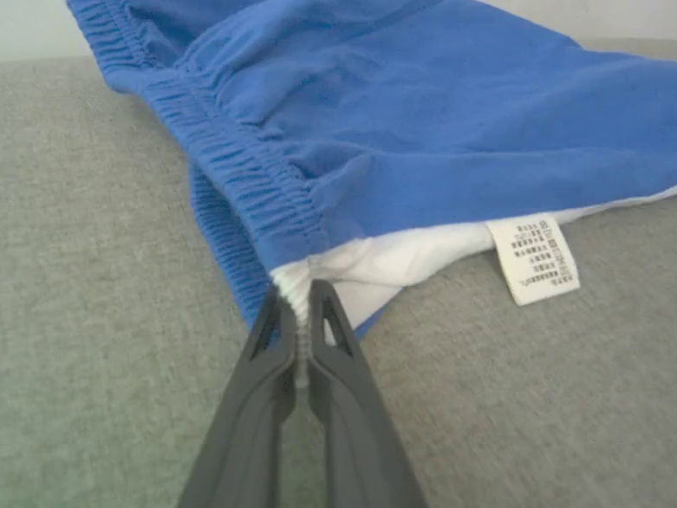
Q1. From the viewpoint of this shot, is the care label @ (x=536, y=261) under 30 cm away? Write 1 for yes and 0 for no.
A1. 1

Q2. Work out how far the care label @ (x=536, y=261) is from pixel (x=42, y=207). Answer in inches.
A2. They're about 6.3 in apart.

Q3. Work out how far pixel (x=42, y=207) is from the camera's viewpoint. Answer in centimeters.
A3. It's about 12.8 cm away.

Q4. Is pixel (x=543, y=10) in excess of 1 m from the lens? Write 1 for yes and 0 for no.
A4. 0

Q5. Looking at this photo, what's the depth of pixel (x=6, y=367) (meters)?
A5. 0.094 m from the camera.

